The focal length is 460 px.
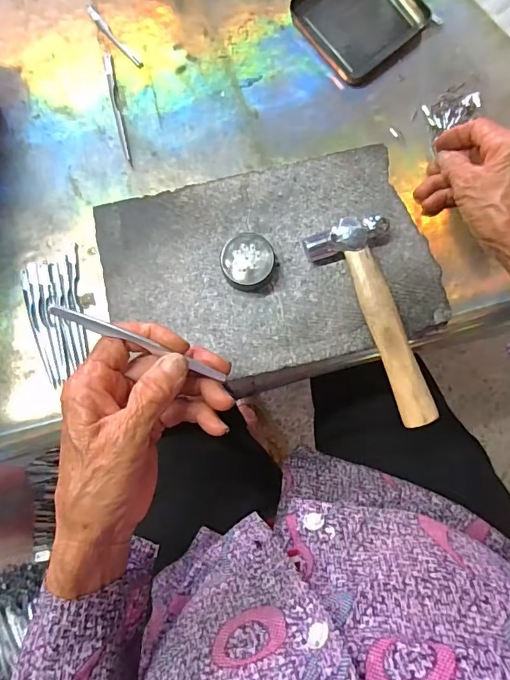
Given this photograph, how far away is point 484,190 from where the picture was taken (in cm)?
33.8

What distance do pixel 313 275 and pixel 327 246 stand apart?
0.024 meters

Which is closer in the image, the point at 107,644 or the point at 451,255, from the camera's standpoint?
the point at 107,644

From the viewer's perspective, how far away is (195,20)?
0.436 m

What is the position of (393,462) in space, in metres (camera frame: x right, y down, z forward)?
(0.146, 0.129, 0.485)

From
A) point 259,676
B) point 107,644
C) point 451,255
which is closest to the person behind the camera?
point 259,676

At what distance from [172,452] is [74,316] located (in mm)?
256

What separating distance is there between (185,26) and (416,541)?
476mm

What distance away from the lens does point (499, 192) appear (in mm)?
333

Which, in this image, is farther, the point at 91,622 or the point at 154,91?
the point at 154,91

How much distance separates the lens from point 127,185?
1.359 ft

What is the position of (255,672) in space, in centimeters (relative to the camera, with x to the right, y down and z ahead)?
(0.0, 16.5, 22.8)

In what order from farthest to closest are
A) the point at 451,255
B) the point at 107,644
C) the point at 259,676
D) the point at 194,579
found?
1. the point at 451,255
2. the point at 194,579
3. the point at 107,644
4. the point at 259,676

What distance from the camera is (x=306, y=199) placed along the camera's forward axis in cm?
35.0

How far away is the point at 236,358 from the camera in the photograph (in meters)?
0.335

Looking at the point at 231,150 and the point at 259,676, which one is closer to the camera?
the point at 259,676

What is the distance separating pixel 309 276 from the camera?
0.341 m

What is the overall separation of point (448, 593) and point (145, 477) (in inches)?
6.83

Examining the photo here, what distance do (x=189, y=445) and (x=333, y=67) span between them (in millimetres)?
393

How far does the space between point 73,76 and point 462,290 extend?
405 millimetres

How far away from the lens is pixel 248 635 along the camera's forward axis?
250 mm

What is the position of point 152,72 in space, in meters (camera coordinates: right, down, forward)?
(-0.096, -0.250, 0.428)

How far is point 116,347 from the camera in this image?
0.833ft
